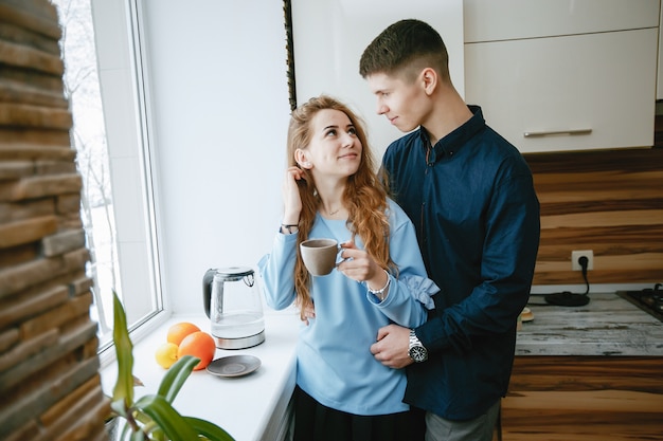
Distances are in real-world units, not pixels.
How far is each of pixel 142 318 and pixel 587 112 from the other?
1.83 m

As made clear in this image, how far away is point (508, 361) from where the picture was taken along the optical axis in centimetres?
136

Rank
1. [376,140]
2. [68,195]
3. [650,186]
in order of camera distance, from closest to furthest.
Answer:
[68,195], [376,140], [650,186]

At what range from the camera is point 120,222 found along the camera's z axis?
1.70 metres

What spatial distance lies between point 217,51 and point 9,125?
1.50 meters

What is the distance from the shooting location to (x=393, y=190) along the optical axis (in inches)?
59.5

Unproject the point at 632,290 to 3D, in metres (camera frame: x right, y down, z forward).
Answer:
(1.41, 0.33, 2.22)

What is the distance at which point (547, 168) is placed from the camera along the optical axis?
2.20 m

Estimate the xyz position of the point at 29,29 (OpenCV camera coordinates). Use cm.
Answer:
(-29, -19, 46)

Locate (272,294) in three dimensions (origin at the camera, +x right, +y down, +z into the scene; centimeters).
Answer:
(-17, 22, 139)

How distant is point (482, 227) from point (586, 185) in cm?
118

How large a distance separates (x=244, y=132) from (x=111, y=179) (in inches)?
20.1

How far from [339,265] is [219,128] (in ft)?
3.12

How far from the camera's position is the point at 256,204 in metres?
1.88

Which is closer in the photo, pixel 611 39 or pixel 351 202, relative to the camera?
pixel 351 202

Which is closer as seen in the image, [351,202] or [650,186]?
[351,202]

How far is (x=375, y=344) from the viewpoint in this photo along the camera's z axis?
1299 mm

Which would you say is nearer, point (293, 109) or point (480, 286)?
point (480, 286)

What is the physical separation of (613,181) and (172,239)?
197cm

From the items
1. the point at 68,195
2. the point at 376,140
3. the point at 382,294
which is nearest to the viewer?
the point at 68,195

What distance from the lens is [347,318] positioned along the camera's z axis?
132 centimetres

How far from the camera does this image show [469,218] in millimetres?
1298

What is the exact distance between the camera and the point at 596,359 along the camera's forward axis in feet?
5.56
